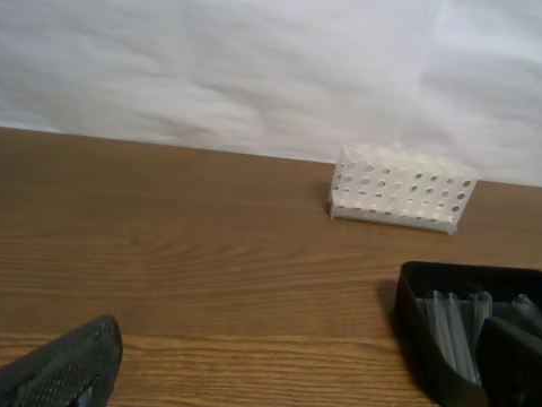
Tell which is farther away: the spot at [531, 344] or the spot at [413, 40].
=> The spot at [413, 40].
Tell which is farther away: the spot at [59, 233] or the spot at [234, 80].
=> The spot at [234, 80].
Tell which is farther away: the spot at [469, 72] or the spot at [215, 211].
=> The spot at [469, 72].
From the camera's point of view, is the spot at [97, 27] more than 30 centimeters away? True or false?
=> True.
